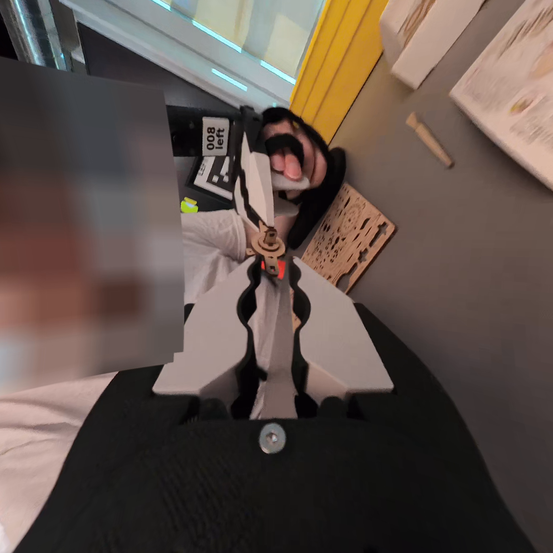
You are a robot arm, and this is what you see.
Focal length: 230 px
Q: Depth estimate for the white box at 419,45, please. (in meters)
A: Looks like 0.204 m.
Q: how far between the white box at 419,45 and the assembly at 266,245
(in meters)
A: About 0.230 m, straight-line.
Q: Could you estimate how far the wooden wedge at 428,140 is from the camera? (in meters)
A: About 0.184 m.
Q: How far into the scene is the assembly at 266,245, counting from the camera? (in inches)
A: Depth: 6.3 in.
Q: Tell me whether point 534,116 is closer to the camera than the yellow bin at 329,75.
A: Yes.
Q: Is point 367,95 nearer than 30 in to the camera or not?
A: Yes.
